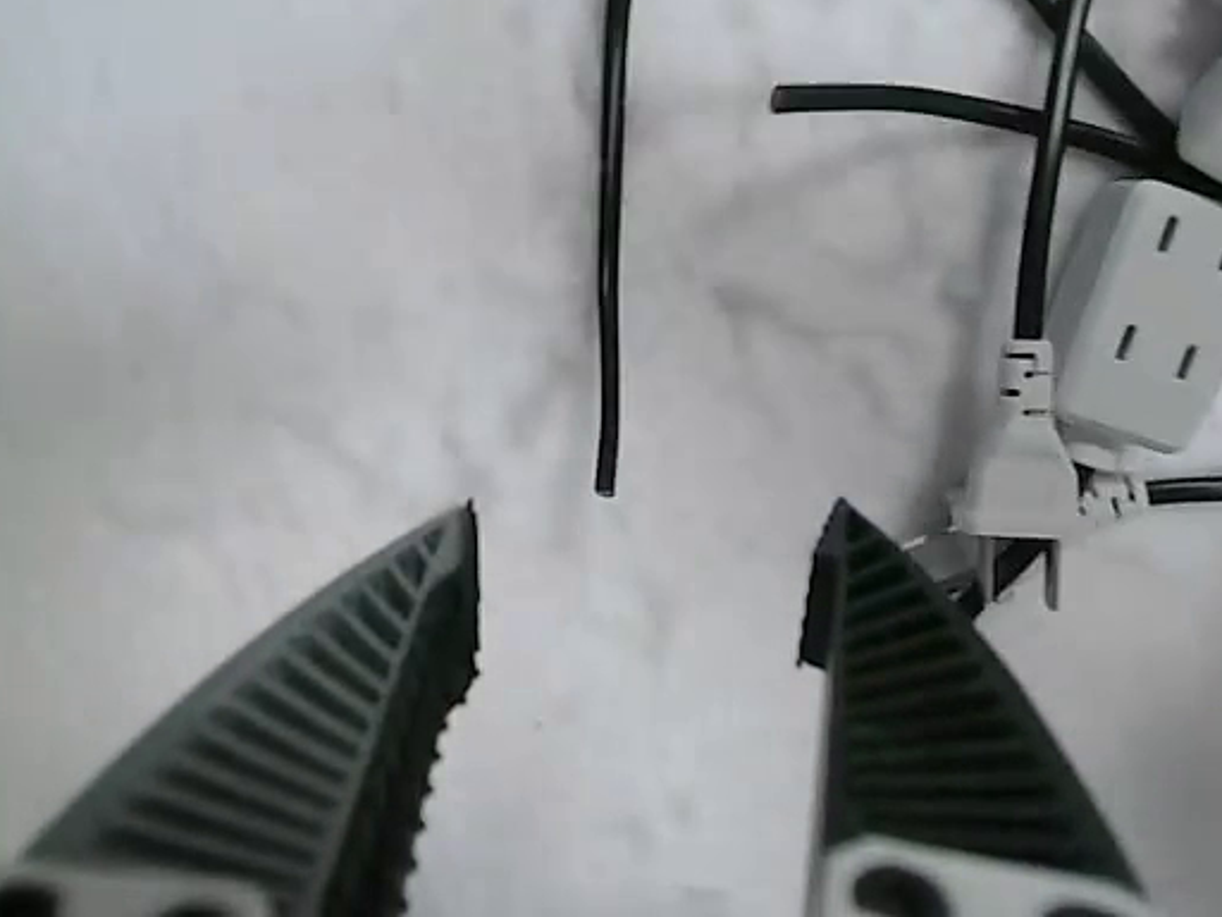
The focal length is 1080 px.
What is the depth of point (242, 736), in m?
0.092
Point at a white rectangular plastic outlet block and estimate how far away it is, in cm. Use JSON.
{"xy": [1153, 306], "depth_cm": 19.6}
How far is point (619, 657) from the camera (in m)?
0.241
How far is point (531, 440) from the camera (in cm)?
23.3
